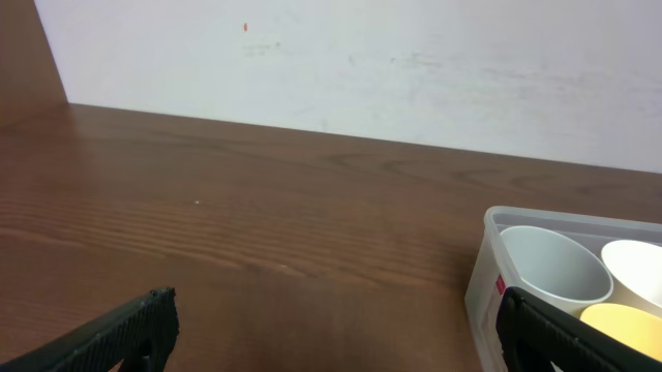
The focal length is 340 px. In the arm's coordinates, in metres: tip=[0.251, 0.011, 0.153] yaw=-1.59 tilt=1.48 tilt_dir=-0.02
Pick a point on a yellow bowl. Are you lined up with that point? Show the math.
Yellow bowl: at (624, 321)
Going straight down, the gripper lands: below the picture
Gap right in the picture ≈ 0.190 m
Gap up in the picture ≈ 0.071 m
Picture right, in the arm's axes = (cos(yaw), sin(yaw)) = (cos(-1.59), sin(-1.59)) = (-0.019, -1.000)
Picture up, in the arm's axes = (-sin(yaw), cos(yaw)) = (1.000, -0.019)
Move = gap right * picture right + gap up * picture up = 0.190 * (-0.019, -1.000) + 0.071 * (1.000, -0.019) = (0.067, -0.191) m
Target = tip + move = (0.251, 0.011) + (0.067, -0.191) = (0.318, -0.180) m
Length of the move = sqrt(0.067^2 + (-0.191)^2) = 0.202 m
Lined up (within 0.02 m)? 0.202 >= 0.02, so no
